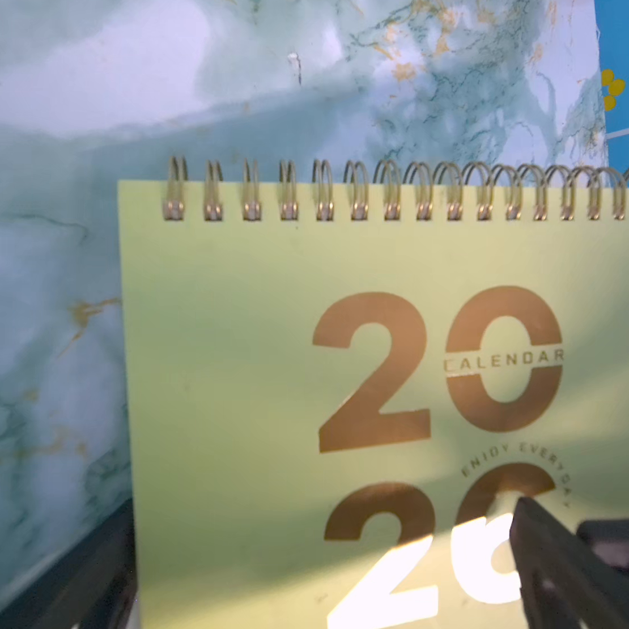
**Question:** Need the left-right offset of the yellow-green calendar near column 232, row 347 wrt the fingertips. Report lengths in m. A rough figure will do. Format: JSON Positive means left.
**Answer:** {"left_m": 0.02}

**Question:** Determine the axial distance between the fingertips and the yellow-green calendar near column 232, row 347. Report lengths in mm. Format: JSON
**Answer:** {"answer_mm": 12}

